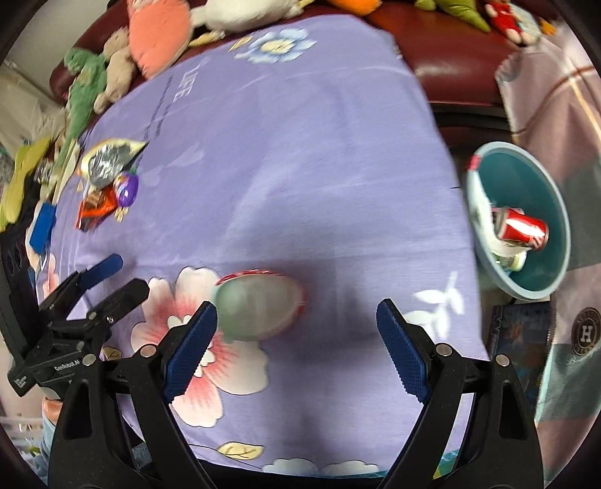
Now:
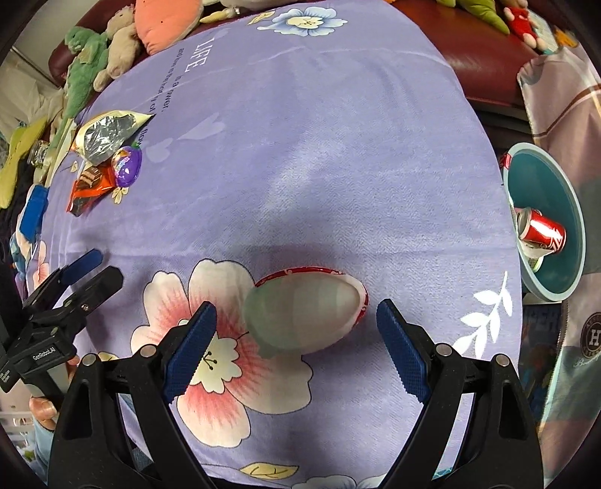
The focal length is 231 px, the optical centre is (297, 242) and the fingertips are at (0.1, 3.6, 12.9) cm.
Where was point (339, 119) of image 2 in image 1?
[293, 143]
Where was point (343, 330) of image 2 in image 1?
[288, 321]
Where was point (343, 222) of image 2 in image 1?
[293, 233]
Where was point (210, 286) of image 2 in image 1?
[191, 288]
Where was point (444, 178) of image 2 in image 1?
[387, 187]
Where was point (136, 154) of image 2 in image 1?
[133, 179]
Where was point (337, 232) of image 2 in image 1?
[288, 242]
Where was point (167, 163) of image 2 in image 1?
[159, 187]
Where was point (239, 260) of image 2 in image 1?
[212, 266]
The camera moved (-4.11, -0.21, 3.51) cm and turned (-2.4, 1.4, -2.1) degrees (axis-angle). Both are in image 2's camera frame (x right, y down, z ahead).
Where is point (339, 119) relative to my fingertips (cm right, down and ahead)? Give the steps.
In image 1: (293, 143)
Lens distortion: too large to triangulate
Estimated depth ≈ 17.8 cm
Right of the camera ≈ 3.7 cm
Down from the camera ≈ -10.7 cm
Offset = (right, down, depth) - fingertips = (3.7, -10.7, 17.8) - (0.1, 3.6, 12.9) = (3.6, -14.3, 4.9) cm
Between the fingers? no
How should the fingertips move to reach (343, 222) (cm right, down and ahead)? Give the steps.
In image 1: (293, 233)
Lens distortion: small
With the camera's turn undone = (293, 233) rotated by (2.4, -1.4, 2.1) degrees = (288, 223)
Parallax in x = 288 - 343 = -55 px
Pixels from centre = 288 - 297 = -9 px
Depth = (focal length * move right - pixels from centre * move ahead) / parallax = (231 * (-4.11) - (-9) * 3.51) / (-55) = (-949.41 - (-31.59)) / (-55) = -917.82 / (-55) = 16.7 cm
Right of the camera = (x - centre x) * depth / focal length = (343 - 297) * 16.7 / 231 = 3.3 cm
Down from the camera = (y - centre y) * depth / focal length = (222 - 242) * 16.7 / 231 = -1.4 cm
Offset = (right, down, depth) - fingertips = (3.3, -1.4, 16.7) - (0.1, 3.6, 12.9) = (3.2, -5.0, 3.8) cm
Between the fingers? no
